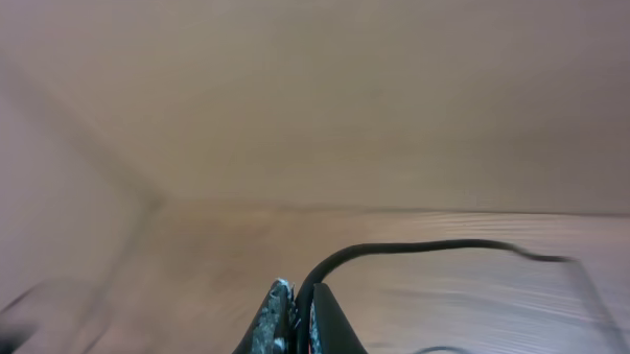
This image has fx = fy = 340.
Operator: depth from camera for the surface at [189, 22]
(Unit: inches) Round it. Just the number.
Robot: 19
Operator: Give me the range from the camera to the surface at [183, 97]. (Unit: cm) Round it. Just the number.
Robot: 63
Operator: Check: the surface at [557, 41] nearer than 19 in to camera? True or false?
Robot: True
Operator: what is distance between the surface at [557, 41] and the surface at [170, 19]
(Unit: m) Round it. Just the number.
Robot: 0.49
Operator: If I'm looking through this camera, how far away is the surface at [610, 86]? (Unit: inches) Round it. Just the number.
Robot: 15
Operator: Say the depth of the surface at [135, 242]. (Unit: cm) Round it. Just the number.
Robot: 107
